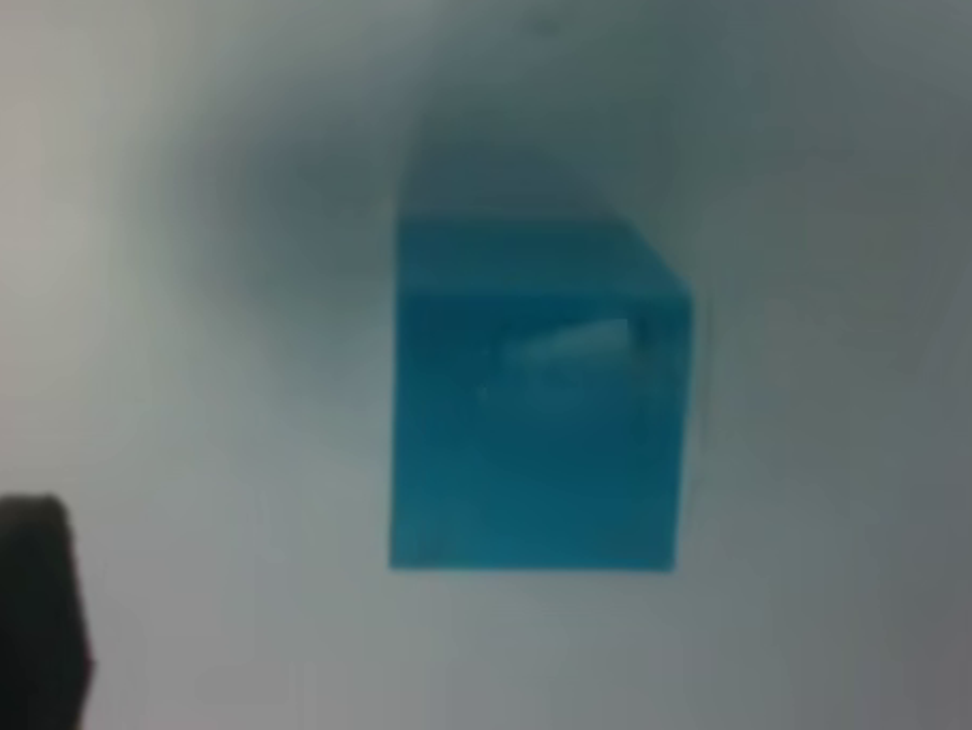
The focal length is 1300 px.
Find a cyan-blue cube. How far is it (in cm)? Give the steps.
Pixel: (540, 328)
Opposite edges: (396, 389), (685, 397)
Apparent span = sqrt((685 - 396)^2 + (397 - 389)^2) = 289 px
Real span: about 3.9 cm
Distance from the camera = focal length * real span / apparent span = 1300 * 3.9 / 289 = 17.5 cm
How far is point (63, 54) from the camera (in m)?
0.198
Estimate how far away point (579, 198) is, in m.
0.210
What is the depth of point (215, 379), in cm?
20.9
